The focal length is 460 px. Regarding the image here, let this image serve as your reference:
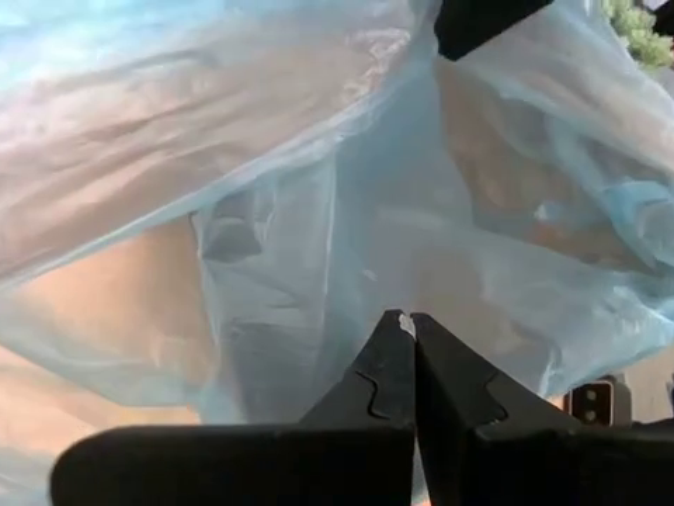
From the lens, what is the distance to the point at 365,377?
71 mm

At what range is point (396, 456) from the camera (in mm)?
35

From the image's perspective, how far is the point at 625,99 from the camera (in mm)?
145

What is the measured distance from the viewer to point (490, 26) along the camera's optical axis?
0.451ft

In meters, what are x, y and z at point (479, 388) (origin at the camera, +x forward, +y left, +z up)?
(0.067, -0.021, -0.020)

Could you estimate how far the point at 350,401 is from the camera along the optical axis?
64mm

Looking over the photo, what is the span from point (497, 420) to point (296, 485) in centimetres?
3.3

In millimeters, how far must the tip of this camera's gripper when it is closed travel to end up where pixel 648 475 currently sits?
74

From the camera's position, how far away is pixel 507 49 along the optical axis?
155 mm

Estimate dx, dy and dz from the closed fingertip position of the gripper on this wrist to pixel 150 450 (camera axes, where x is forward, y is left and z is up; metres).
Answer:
(-0.073, 0.032, 0.005)

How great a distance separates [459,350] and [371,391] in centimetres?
2.3

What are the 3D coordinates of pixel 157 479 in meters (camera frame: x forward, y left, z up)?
(0.036, 0.014, -0.018)

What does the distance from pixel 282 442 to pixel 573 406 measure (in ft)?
1.472

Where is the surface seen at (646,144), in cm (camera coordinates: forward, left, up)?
(14.3, -10.3, 3.6)

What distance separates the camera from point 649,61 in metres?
0.431

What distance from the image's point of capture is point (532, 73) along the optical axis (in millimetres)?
154

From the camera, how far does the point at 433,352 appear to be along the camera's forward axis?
0.081m
